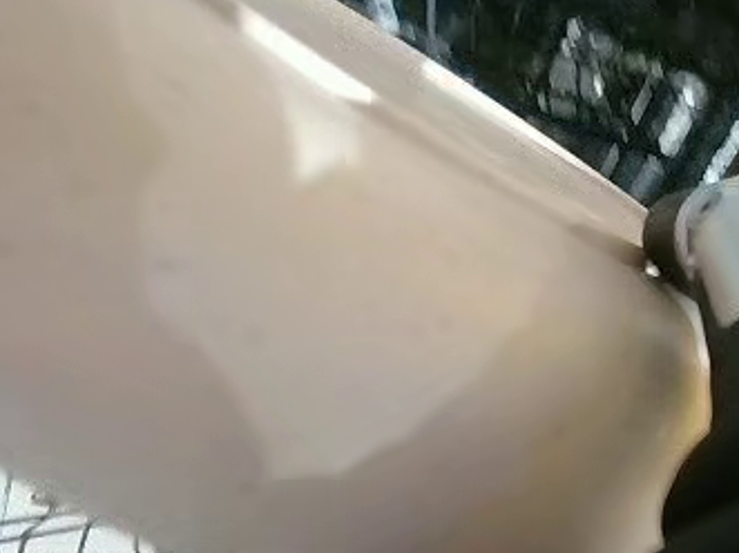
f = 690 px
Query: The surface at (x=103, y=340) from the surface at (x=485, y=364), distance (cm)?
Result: 4.2 cm.
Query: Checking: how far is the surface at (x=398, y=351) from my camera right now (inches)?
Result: 3.1 in.
